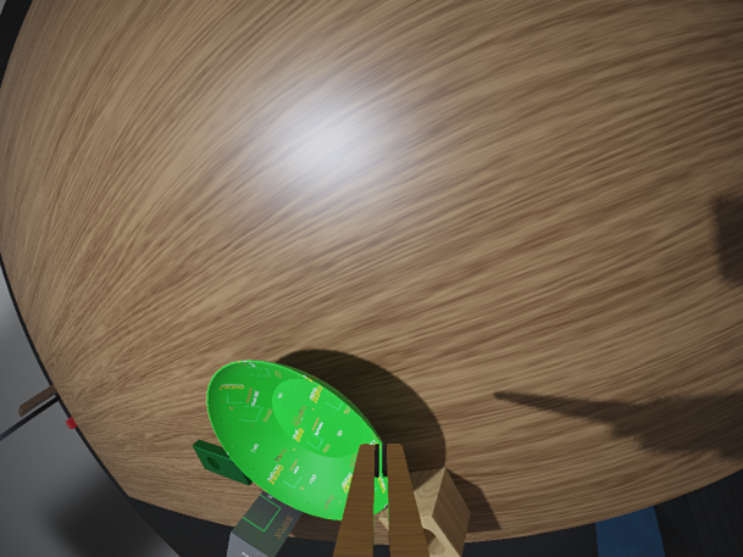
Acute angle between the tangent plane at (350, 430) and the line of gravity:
90°
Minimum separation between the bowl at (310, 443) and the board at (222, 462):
6.6 cm
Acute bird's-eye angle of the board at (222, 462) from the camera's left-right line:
9°
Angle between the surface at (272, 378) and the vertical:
48°
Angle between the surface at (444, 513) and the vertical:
0°
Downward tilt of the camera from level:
63°
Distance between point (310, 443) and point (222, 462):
14.2 cm
